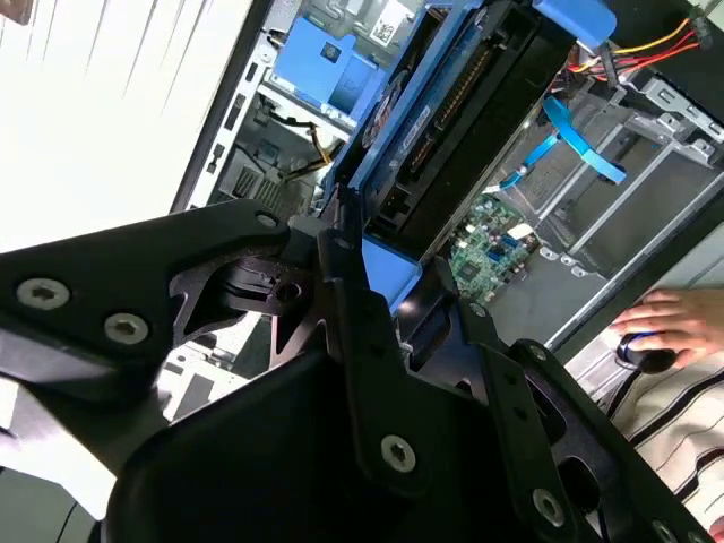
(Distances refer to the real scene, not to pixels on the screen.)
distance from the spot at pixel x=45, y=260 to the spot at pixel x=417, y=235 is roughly 101 mm
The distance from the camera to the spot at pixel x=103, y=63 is 441 mm.
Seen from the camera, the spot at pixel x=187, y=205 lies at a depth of 334 mm.
